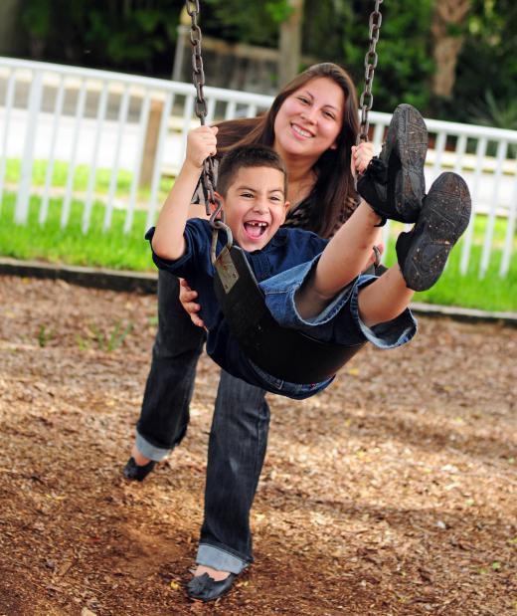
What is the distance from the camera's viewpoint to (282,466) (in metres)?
6.95

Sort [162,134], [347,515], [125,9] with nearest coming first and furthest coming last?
[347,515]
[162,134]
[125,9]

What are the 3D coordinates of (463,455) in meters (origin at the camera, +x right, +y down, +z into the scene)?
(0.85, 0.61, 7.50)

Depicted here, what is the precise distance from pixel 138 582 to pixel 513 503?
2.00 metres

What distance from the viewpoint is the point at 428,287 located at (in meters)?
3.86

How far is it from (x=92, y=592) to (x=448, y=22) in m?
20.6

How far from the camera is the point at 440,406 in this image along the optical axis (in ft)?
28.3

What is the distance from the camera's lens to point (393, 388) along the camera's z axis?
900 centimetres

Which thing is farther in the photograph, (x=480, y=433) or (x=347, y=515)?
(x=480, y=433)

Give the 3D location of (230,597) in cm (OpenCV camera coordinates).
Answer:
(-8, 82, 513)

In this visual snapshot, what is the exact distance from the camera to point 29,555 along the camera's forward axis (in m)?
5.18

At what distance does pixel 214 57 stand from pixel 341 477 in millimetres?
23065

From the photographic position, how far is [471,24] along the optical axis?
29.5m

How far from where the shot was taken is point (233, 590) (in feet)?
17.1

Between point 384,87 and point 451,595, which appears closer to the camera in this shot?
point 451,595

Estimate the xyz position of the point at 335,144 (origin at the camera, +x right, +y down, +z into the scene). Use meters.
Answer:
(0.22, -0.47, 5.27)

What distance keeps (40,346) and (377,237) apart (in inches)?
189

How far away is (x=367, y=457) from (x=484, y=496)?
0.65m

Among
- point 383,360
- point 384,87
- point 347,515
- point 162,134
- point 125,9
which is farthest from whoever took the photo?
point 125,9

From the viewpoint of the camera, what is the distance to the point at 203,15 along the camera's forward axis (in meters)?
31.4

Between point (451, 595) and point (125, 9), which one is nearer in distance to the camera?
point (451, 595)

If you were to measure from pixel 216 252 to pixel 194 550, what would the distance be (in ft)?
4.42

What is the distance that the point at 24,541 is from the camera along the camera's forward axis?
531 centimetres
